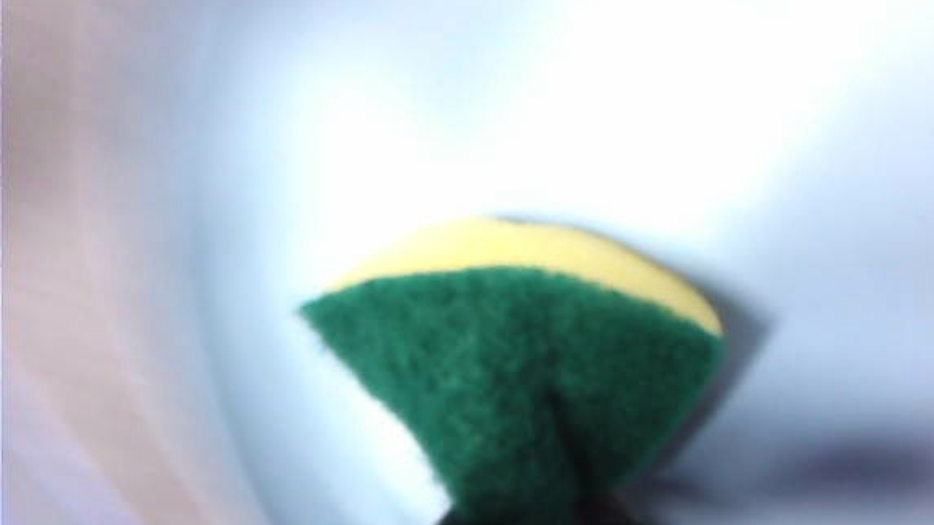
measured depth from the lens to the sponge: 11 centimeters
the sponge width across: 5 centimeters
